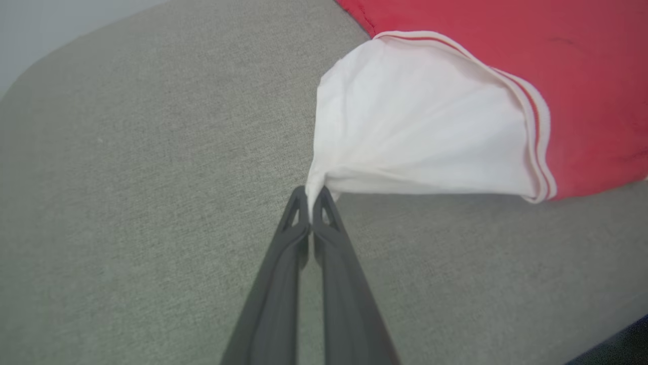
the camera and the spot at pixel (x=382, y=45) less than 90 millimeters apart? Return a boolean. false
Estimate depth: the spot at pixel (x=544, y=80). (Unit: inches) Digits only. 6.6
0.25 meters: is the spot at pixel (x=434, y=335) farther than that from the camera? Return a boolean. false
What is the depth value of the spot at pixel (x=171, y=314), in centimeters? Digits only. 13.7
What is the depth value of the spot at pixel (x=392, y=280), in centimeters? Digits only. 13.6
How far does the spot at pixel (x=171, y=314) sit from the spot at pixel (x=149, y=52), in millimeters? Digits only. 257
